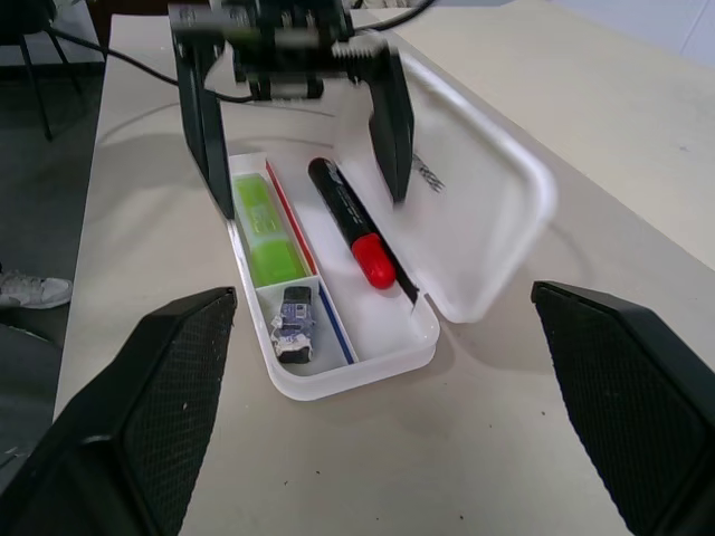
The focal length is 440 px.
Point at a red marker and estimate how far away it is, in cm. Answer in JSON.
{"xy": [361, 237], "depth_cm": 20.6}
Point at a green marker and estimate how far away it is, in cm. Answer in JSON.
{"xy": [257, 222], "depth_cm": 20.3}
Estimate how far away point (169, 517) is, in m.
0.065
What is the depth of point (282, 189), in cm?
21.8
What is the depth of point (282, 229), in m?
0.205
